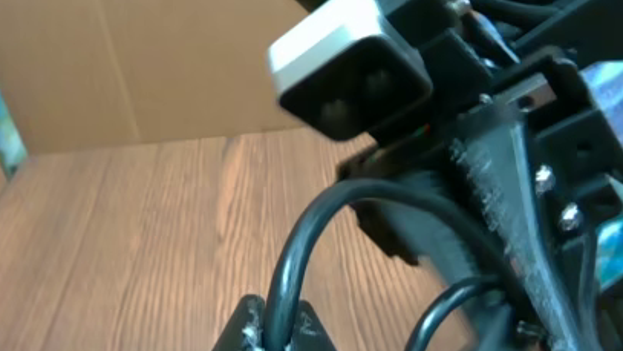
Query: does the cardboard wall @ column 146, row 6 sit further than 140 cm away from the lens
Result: No
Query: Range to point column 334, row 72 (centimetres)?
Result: About 14.7 cm
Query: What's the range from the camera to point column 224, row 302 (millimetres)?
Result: About 623 mm
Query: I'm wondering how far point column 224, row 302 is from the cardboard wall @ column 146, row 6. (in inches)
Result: About 18.0 in
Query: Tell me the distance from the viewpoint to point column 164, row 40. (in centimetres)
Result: About 77.7 cm
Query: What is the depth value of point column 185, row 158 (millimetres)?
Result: About 861 mm
